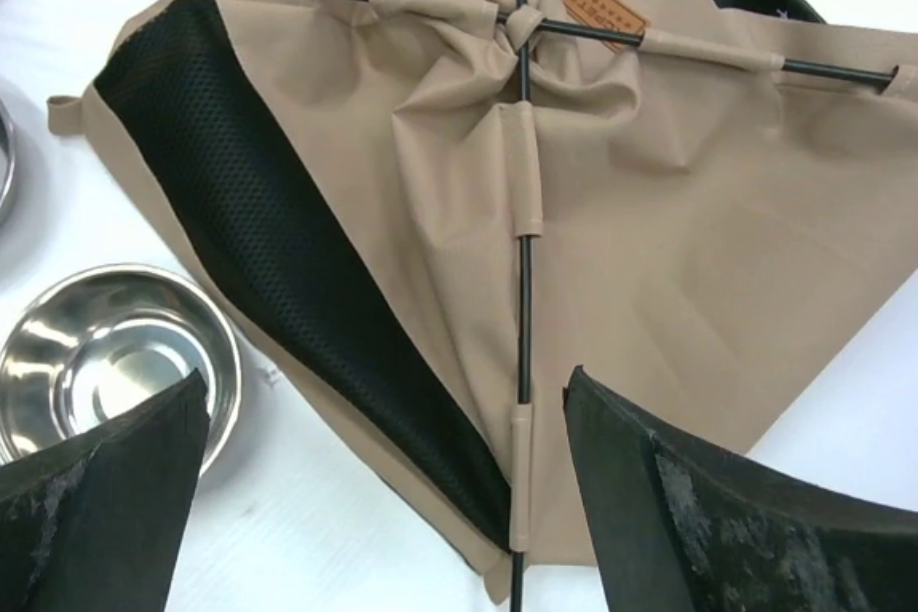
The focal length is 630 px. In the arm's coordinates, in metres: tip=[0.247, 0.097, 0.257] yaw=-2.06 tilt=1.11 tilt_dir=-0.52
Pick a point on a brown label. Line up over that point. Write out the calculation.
Brown label: pixel (599, 0)
Where the gripper would land: (380, 431)
Error right in the image: about 0.134 m
Error up in the image: about 0.258 m
Image right, in the arm's axes = (cos(yaw), sin(yaw)) = (cos(-2.06), sin(-2.06)) = (-0.470, -0.883)
Image up, in the arm's axes = (-sin(yaw), cos(yaw)) = (0.883, -0.470)
Move = error right * image right + error up * image up = 0.134 * (-0.470, -0.883) + 0.258 * (0.883, -0.470) = (0.165, -0.240) m
Goal = tip + move = (0.247, 0.097) + (0.165, -0.240) = (0.412, -0.143) m
Distance to move = sqrt(0.165^2 + (-0.240)^2) = 0.291 m
Lined up before moving (within 0.02 m)? 0.291 >= 0.02, so no
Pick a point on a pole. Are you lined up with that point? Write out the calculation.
Pole: pixel (522, 325)
Where the gripper would land: (380, 431)
Error right in the image: about 0.075 m
Error up in the image: about 0.053 m
Image right, in the arm's axes = (cos(yaw), sin(yaw)) = (cos(-2.06), sin(-2.06)) = (-0.470, -0.883)
Image up, in the arm's axes = (-sin(yaw), cos(yaw)) = (0.883, -0.470)
Move = error right * image right + error up * image up = 0.075 * (-0.470, -0.883) + 0.053 * (0.883, -0.470) = (0.012, -0.091) m
Goal = tip + move = (0.247, 0.097) + (0.012, -0.091) = (0.259, 0.006) m
Distance to move = sqrt(0.012^2 + (-0.091)^2) = 0.092 m
Lined up (within 0.02 m)? 0.092 >= 0.02, so no
